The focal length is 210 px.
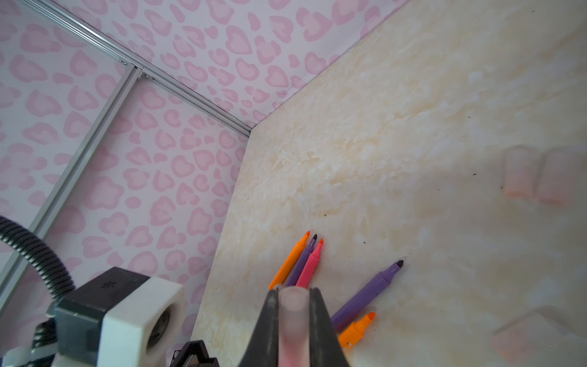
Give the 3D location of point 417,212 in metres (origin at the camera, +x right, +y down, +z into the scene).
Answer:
(0.139, 0.029, 0.226)

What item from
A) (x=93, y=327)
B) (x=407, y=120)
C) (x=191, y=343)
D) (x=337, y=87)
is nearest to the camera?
(x=93, y=327)

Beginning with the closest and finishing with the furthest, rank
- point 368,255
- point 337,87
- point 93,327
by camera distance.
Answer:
point 93,327, point 368,255, point 337,87

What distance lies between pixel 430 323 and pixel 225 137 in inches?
31.13

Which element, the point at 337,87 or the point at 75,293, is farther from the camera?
the point at 337,87

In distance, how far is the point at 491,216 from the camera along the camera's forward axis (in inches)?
7.05

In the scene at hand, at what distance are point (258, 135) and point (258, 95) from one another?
0.396 feet

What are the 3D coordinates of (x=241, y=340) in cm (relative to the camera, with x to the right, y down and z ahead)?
(-9.6, 27.6, 38.7)

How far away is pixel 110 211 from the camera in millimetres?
570

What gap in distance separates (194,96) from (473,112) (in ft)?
2.544

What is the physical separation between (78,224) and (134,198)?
5.07 inches

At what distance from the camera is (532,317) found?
0.471 feet

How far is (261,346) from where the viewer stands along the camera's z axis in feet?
0.206

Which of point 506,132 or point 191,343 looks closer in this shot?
point 191,343

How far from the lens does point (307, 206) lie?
0.376 meters

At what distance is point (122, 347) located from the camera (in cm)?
9.2

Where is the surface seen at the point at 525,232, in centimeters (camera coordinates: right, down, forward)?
(18.3, 3.5, 16.0)

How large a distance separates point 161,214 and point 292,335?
2.310 ft

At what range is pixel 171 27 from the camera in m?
0.536

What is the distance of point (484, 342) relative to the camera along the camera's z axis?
0.157 m

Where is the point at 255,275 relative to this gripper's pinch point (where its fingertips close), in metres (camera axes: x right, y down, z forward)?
(-0.075, 0.125, 0.331)

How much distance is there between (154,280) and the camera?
0.116 metres

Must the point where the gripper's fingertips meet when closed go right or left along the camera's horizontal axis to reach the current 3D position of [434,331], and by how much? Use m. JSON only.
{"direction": "right", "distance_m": 0.127}

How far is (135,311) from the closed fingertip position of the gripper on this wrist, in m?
0.073

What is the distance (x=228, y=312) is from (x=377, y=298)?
1.179 feet

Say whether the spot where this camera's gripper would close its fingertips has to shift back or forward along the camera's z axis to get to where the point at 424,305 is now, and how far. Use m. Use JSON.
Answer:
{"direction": "forward", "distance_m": 0.098}

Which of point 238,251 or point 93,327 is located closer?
point 93,327
